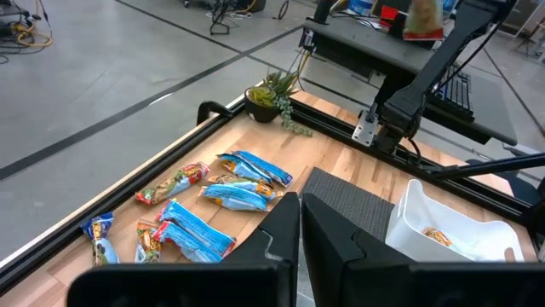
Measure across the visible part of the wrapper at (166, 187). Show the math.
Actual span ≈ 12.5 cm
Edge pixels: (142, 201), (207, 166)
Span in the image = √((207 - 142)² + (201 - 166)²) = 74 px
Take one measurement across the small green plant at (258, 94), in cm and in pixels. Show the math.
Actual span ≈ 6.3 cm
Edge pixels: (248, 92), (273, 98)
Span in the image = √((273 - 248)² + (98 - 92)²) = 26 px
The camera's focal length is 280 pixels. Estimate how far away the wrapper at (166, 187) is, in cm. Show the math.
Distance from the camera = focal length · actual span / span in the image = 280 · 12.5 / 74 = 47.3 cm
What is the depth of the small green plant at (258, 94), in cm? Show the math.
Distance from the camera = focal length · actual span / span in the image = 280 · 6.3 / 26 = 67.8 cm
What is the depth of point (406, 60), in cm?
90.3
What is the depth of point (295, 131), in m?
0.697
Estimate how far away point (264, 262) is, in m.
0.057
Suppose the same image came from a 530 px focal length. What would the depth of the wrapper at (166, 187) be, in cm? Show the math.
Distance from the camera = focal length · actual span / span in the image = 530 · 12.5 / 74 = 89.5 cm
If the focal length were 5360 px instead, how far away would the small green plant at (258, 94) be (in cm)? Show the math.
Distance from the camera = focal length · actual span / span in the image = 5360 · 6.3 / 26 = 1298.8 cm
